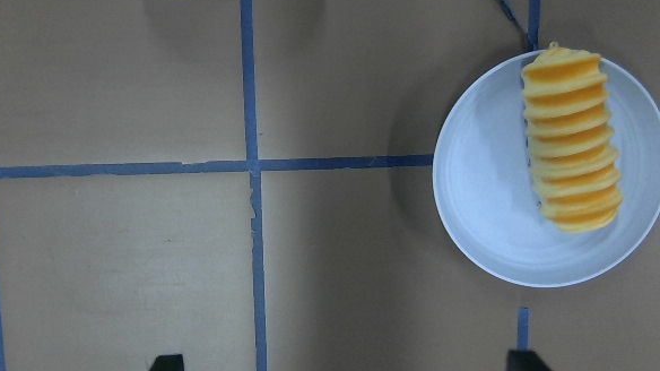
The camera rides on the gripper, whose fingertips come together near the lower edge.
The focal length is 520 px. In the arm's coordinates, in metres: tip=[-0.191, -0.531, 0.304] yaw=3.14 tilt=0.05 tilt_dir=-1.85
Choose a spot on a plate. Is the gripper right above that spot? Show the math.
Plate: at (485, 198)
Going straight down, the gripper lands at: (313, 216)
Error right in the image ~ 0.152 m
Error up in the image ~ 0.013 m
Image right, in the arm's axes = (cos(yaw), sin(yaw)) = (cos(3.14), sin(3.14)) = (-1.000, 0.002)
Image up, in the arm's axes = (-sin(yaw), cos(yaw)) = (-0.002, -1.000)
Move = error right * image right + error up * image up = 0.152 * (-1.000, 0.002) + 0.013 * (-0.002, -1.000) = (-0.152, -0.013) m
New position = tip + move = (-0.191, -0.531) + (-0.152, -0.013) = (-0.343, -0.544) m
Distance to move = sqrt((-0.152)**2 + (-0.013)**2) = 0.153 m
Lined up (within 0.02 m)? 0.153 >= 0.02, so no
